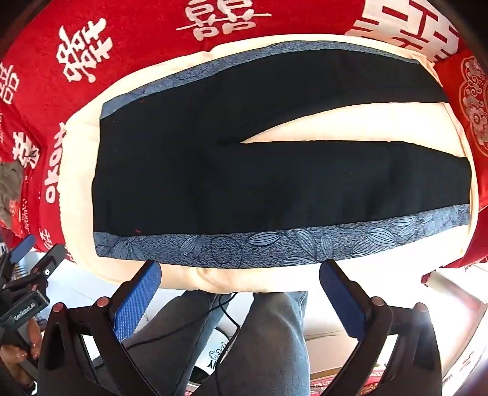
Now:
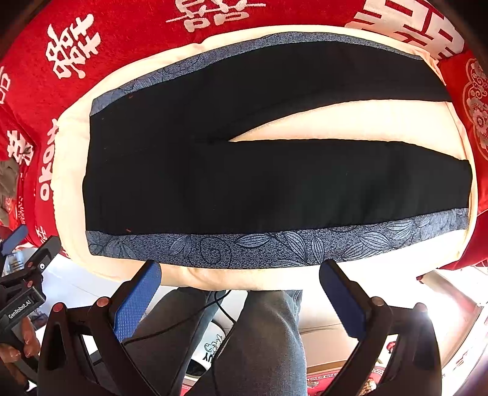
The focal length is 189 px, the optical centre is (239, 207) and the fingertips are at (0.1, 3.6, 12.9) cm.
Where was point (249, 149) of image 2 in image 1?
[258, 151]
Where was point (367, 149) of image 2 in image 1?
[370, 149]
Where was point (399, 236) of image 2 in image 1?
[404, 232]
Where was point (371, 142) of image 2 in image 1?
[374, 143]
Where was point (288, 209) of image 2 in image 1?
[296, 208]
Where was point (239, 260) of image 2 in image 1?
[250, 259]
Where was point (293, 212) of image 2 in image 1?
[300, 211]
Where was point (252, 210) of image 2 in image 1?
[263, 209]
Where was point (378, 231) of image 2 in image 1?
[384, 228]
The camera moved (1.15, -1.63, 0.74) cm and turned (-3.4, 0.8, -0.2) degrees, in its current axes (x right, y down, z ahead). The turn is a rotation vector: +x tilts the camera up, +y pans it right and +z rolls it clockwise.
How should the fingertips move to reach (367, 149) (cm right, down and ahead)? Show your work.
Same point in image 1: (370, 149)
Lens distortion: too large to triangulate
Depth ≈ 20.5 cm
Right of the camera ≈ 17.6 cm
Down from the camera ≈ -8.1 cm
From the fingertips = (right, down, depth) − fingertips = (17.6, -8.1, 20.5) − (0.1, 3.6, 12.9) = (17.5, -11.7, 7.6) cm
Between the fingers? no
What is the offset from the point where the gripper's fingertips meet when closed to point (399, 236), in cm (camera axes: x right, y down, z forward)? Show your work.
Same point in image 1: (404, 232)
Lens distortion: noticeable, but triangulation still works here
Without the rotation = (404, 232) rotated by (3.4, -0.8, 0.2) degrees = (398, 221)
Disparity in y = 221 − 236 = -15 px
Pixels from centre = 221 − 207 = 14 px
Depth = (focal length × move down − pixels from centre × move ahead) / disparity = (189 × (-1.63) − 14 × 0.74) / (-15) = (-308.07 − 10.36) / (-15) = -318.43 / (-15) = 21.2 cm
Right of the camera ≈ 24.9 cm
Down from the camera ≈ 4.5 cm
From the fingertips = (right, down, depth) − fingertips = (24.9, 4.5, 21.2) − (0.1, 3.6, 12.9) = (24.8, 0.9, 8.3) cm
Between the fingers? no
